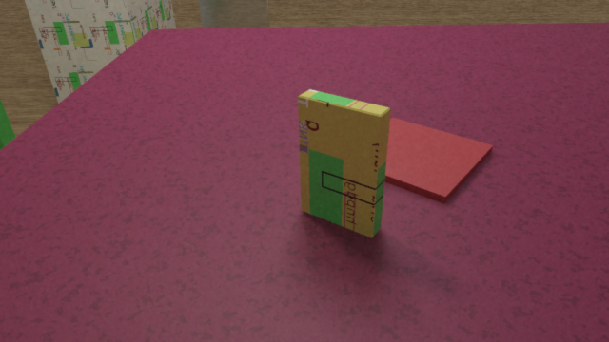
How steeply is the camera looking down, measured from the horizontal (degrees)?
31°

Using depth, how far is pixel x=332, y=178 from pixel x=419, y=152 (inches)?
4.2 inches

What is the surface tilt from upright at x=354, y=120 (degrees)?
0°

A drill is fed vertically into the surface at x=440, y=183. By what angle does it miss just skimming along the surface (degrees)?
90°

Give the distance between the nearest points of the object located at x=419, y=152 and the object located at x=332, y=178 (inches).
1.9 inches

